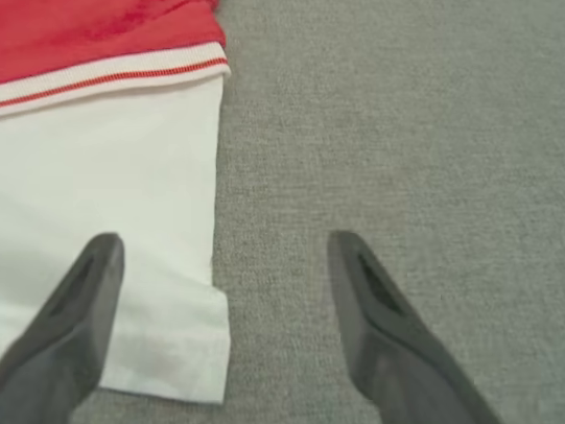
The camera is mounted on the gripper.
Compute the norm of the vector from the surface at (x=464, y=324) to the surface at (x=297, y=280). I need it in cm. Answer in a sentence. The segment joining the surface at (x=464, y=324) and the surface at (x=297, y=280) has a length of 5.1 cm.
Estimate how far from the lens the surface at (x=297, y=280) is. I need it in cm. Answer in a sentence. The distance between the lens and the surface at (x=297, y=280) is 15.7 cm.
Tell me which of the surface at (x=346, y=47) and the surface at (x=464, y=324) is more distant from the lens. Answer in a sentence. Comparing how far the surface at (x=346, y=47) and the surface at (x=464, y=324) are from the camera, the farther is the surface at (x=346, y=47).
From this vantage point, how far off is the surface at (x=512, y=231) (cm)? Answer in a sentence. The surface at (x=512, y=231) appears at a camera distance of 18.7 cm.
